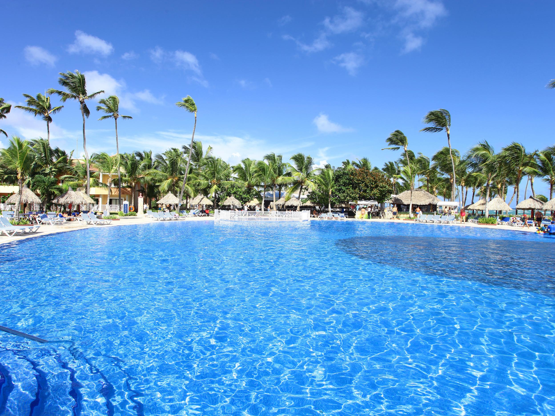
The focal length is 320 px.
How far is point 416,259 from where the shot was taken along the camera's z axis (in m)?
10.7

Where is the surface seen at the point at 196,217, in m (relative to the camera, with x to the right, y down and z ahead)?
(-7.68, 0.94, 30.32)

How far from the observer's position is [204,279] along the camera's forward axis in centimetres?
750

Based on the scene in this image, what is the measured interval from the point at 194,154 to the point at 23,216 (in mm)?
20138

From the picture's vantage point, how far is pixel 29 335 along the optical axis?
3.71m

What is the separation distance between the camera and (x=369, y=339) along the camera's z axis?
4.64 meters

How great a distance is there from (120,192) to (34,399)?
32.9 m

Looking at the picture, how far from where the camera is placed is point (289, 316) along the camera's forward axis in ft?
17.8

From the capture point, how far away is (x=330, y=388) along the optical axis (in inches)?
138

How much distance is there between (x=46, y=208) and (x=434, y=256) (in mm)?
31167

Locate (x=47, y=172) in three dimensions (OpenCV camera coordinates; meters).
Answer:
(-18.86, -2.91, 25.92)

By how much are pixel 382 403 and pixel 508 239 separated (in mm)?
17429

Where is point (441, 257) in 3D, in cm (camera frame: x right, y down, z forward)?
(556, 168, 1124)

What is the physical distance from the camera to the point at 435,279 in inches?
319

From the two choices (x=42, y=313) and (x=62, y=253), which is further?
(x=62, y=253)

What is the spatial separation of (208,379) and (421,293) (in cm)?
497

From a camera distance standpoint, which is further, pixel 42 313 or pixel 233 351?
pixel 42 313

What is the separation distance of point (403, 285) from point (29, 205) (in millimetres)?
29094

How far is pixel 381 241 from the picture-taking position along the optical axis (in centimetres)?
1556

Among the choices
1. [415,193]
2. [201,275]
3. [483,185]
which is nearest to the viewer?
[201,275]

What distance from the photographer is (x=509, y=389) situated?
3.57m

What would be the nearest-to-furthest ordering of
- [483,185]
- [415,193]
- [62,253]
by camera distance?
[62,253]
[415,193]
[483,185]

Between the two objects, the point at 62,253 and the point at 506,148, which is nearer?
the point at 62,253
